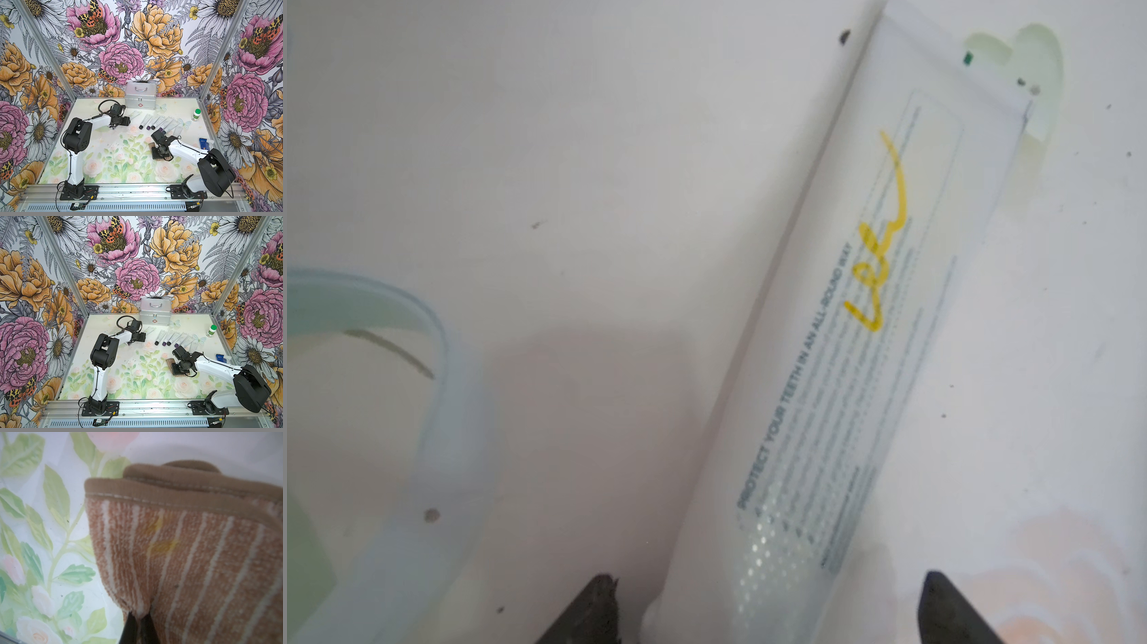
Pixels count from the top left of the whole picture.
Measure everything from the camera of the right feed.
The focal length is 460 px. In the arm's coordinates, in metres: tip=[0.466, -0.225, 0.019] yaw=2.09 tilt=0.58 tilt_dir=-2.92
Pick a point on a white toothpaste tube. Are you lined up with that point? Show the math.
White toothpaste tube: pixel (847, 316)
Where the gripper would land: (778, 604)
Error right in the picture ~ 0.015 m
Error up in the picture ~ 0.057 m
Picture right, in the arm's axes = (cos(yaw), sin(yaw)) = (cos(2.09), sin(2.09)) = (-0.496, 0.868)
Picture up, in the arm's axes = (-sin(yaw), cos(yaw)) = (-0.868, -0.496)
Move = error right * picture right + error up * picture up = 0.015 * (-0.496, 0.868) + 0.057 * (-0.868, -0.496) = (-0.057, -0.015) m
Target = tip + move = (0.466, -0.225) + (-0.057, -0.015) = (0.409, -0.240) m
Distance to move = sqrt((-0.057)**2 + (-0.015)**2) = 0.059 m
Lined up (within 0.02 m)? 0.059 >= 0.02, so no
